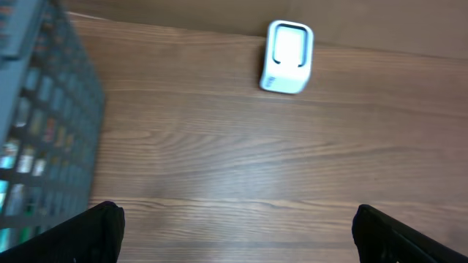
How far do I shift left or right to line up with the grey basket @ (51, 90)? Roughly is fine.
Probably 19 cm left.

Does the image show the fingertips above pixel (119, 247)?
Yes.

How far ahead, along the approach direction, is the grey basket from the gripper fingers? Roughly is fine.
About 17 cm along the axis.

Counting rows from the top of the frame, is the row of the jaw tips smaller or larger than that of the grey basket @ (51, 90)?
The row number is larger for the jaw tips.

